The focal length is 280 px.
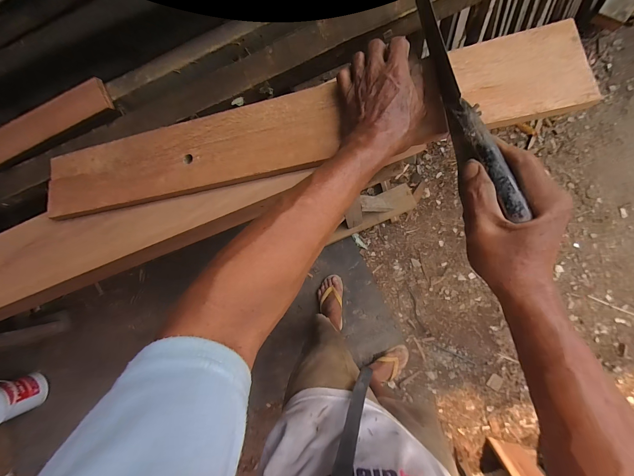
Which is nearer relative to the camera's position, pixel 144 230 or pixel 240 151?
pixel 240 151

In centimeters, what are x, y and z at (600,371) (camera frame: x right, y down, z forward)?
(21.9, 10.3, 21.4)

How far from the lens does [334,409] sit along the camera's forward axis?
47.9 centimetres

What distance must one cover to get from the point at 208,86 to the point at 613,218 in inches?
57.33

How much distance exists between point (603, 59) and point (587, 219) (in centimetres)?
65.8

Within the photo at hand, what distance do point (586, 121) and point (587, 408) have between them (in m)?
1.37

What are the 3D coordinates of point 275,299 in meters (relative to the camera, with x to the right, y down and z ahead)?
(-0.033, 0.048, 0.216)

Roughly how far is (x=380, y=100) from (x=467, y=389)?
1175 mm

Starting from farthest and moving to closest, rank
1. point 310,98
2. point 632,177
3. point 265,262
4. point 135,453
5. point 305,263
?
point 632,177, point 310,98, point 305,263, point 265,262, point 135,453

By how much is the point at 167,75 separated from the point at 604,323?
60.54 inches

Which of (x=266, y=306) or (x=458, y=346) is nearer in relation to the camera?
(x=266, y=306)

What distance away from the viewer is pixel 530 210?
223 millimetres

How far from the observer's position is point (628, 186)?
3.465ft

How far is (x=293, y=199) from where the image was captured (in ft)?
0.80

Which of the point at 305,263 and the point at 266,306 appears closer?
the point at 266,306

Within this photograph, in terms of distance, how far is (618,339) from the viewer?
100.6 cm

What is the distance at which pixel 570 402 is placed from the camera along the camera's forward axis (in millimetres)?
215

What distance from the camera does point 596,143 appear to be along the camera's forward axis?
3.584 feet

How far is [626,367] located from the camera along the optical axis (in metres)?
0.99

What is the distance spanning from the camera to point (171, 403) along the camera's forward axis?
0.445ft

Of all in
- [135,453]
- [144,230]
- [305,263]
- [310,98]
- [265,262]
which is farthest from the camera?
[144,230]

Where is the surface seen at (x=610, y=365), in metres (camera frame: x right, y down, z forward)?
(1.063, 0.460, 0.999)

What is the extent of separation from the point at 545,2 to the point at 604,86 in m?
0.43
